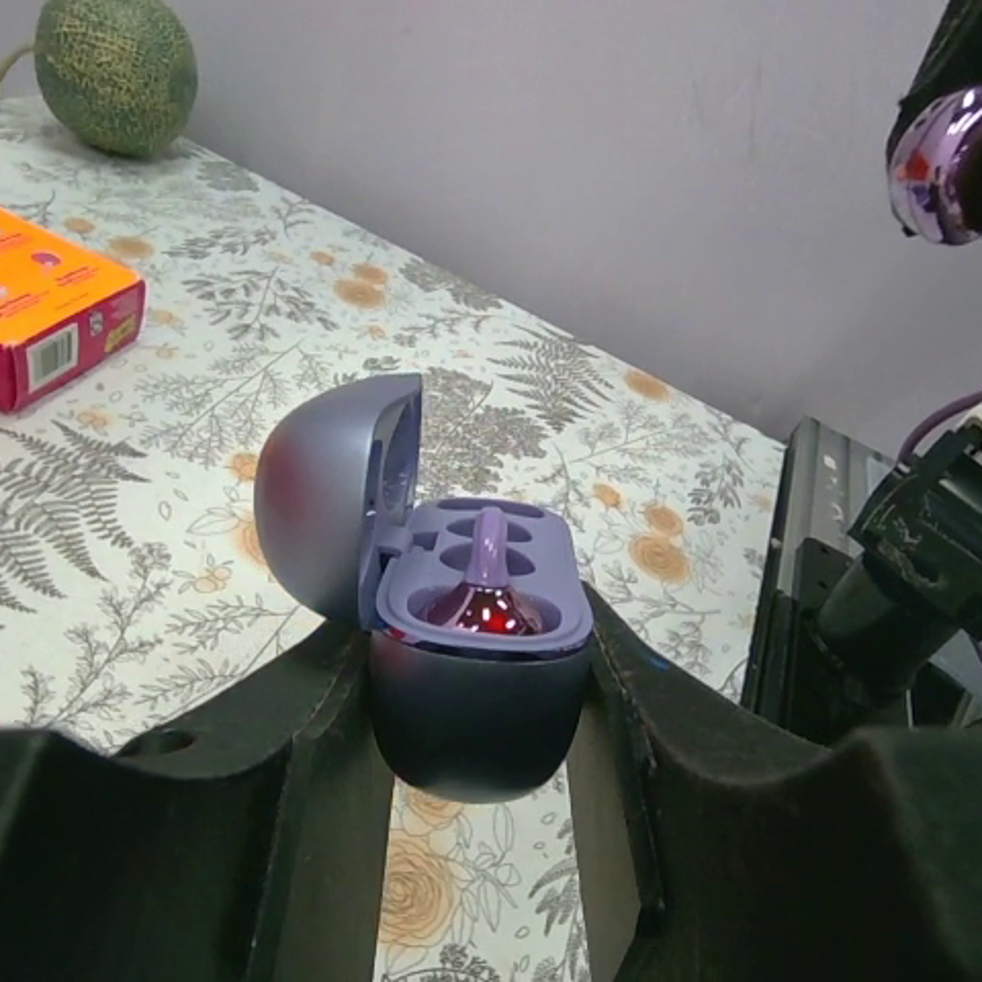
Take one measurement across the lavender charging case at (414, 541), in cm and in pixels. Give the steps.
Real size ≈ 5.3 cm
Opposite edges: (325, 393), (555, 773)
Size in pixels = √((555 - 325)² + (773 - 393)²) = 444 px
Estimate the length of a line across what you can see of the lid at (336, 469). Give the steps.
Real size ≈ 2.8 cm
Opposite edges: (321, 614), (345, 386)
Size in pixels = √((345 - 321)² + (614 - 386)²) = 229 px
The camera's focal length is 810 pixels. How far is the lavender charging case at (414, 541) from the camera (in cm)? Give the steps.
Depth = focal length · real size / size in pixels = 810 · 5.3 / 444 = 9.7 cm
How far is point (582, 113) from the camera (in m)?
0.636
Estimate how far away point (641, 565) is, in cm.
46.9
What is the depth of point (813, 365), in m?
0.667
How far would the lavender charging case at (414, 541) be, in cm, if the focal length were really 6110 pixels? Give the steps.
Depth = focal length · real size / size in pixels = 6110 · 5.3 / 444 = 72.9 cm
